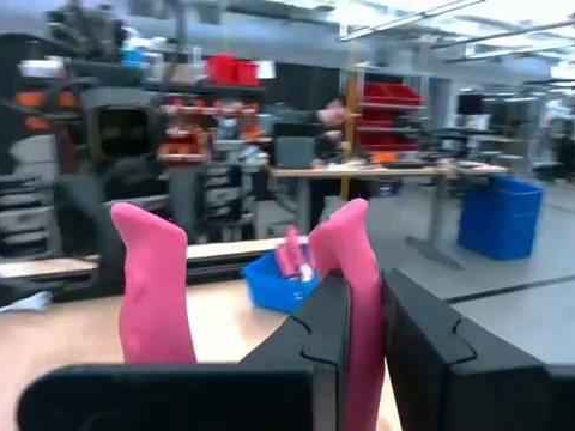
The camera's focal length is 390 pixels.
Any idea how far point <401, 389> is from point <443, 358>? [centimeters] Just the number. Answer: 2.6
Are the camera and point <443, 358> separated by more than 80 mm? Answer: no
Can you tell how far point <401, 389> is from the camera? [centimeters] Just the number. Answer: 7.9
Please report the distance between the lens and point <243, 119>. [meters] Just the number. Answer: 2.326
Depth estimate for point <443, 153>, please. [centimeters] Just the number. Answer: 334.2
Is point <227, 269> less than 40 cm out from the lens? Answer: no
